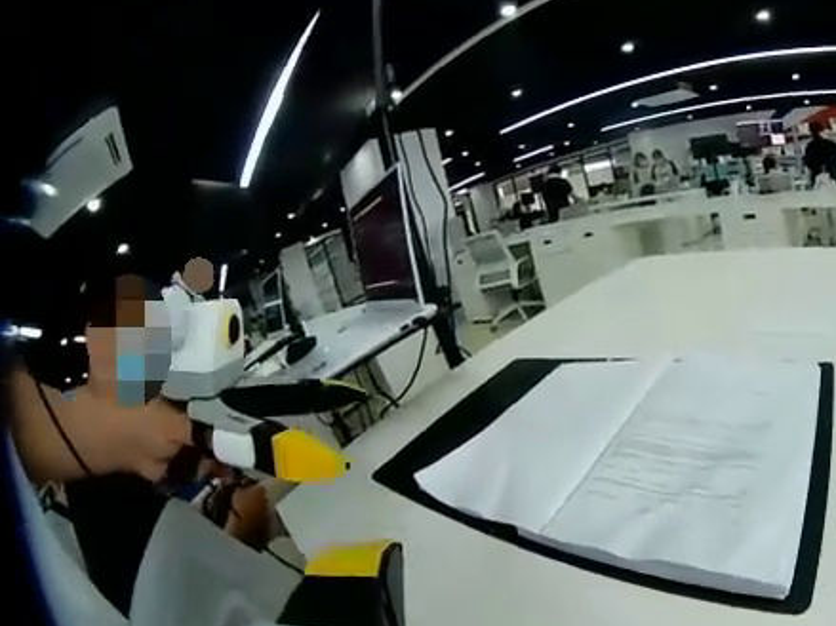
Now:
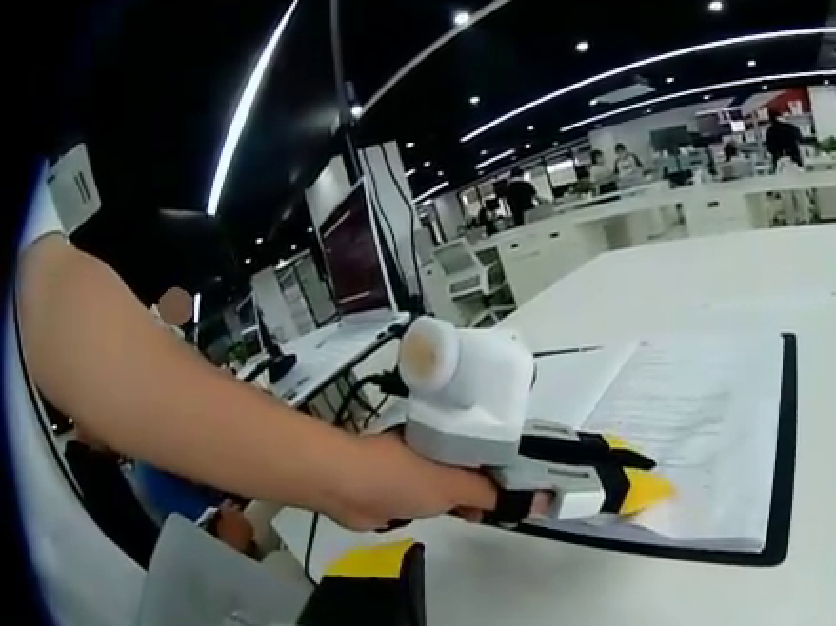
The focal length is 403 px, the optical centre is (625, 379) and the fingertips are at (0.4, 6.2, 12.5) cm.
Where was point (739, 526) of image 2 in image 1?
[766, 568]
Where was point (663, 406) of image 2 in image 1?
[695, 430]
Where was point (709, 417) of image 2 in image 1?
[743, 449]
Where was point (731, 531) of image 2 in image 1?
[757, 573]
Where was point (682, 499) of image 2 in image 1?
[709, 532]
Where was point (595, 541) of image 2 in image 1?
[614, 570]
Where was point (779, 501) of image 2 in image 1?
[808, 543]
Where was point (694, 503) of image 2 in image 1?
[721, 537]
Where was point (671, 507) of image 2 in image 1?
[696, 539]
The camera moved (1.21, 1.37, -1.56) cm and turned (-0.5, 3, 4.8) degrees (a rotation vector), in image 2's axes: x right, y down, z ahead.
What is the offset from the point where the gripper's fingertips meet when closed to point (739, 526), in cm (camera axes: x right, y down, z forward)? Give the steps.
In image 1: (766, 568)
Lens distortion: too large to triangulate
Depth by eye: about 23.9 cm
Right of the camera: about 7.3 cm
Down from the camera: about 9.4 cm
From the fingertips = (right, down, depth) - fingertips = (7.3, 9.4, 23.9) - (0.4, 6.2, 12.5) = (6.9, 3.2, 11.4) cm
Would the fingertips close on that exact spot? no
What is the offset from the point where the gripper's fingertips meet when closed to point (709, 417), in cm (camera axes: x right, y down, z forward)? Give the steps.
In image 1: (743, 449)
Lens distortion: too large to triangulate
Depth by eye: about 35.1 cm
Right of the camera = (x - centre x) * depth / focal length = (709 - 625) * 35.1 / 403 = 7.3 cm
Down from the camera = (y - centre y) * depth / focal length = (417 - 379) * 35.1 / 403 = 3.3 cm
From the fingertips = (right, down, depth) - fingertips = (7.3, 3.3, 35.1) - (0.4, 6.2, 12.5) = (6.9, -2.9, 22.6) cm
Would the fingertips close on that exact spot? no
